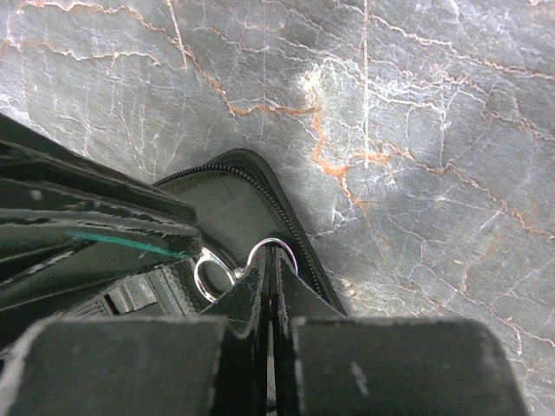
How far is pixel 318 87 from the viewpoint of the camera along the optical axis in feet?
0.43

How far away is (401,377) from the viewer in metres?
0.03

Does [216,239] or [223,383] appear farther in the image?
[216,239]

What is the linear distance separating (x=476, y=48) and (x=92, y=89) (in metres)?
0.17

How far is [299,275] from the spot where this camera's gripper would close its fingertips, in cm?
1.6

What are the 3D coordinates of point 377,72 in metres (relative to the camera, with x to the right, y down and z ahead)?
(0.037, -0.050, 0.124)

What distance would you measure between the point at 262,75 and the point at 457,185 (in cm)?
8.7

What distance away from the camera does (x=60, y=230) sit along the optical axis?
7.9 centimetres

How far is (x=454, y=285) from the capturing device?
135 millimetres

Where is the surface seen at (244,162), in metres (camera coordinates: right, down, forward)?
(-0.014, -0.020, 0.147)

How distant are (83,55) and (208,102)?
7.3 centimetres

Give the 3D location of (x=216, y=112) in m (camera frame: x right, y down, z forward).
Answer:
(-0.026, -0.043, 0.150)

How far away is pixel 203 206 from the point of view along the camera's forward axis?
159 millimetres

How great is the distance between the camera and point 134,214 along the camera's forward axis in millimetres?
97

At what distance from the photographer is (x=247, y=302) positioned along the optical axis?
8.7 cm

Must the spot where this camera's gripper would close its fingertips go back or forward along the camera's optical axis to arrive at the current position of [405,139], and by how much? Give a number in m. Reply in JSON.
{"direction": "back", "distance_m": 0.022}

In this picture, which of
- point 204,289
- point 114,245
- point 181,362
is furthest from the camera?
point 204,289

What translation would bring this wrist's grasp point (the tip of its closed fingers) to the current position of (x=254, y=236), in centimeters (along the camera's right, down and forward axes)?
(-0.8, -0.8, 0.7)

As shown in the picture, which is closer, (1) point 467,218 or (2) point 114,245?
(2) point 114,245

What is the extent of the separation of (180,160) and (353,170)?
8.2 centimetres

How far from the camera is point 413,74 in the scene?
120 mm

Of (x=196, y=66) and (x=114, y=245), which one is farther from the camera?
(x=196, y=66)

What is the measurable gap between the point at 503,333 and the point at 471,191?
0.197 feet

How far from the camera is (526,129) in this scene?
4.46 inches

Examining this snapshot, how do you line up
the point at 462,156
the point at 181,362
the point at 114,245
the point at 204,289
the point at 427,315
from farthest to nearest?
the point at 204,289 > the point at 427,315 > the point at 462,156 > the point at 114,245 > the point at 181,362

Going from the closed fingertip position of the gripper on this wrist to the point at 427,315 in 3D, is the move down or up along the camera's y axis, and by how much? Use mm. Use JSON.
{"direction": "down", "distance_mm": 25}

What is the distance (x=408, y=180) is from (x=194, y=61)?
0.338 ft
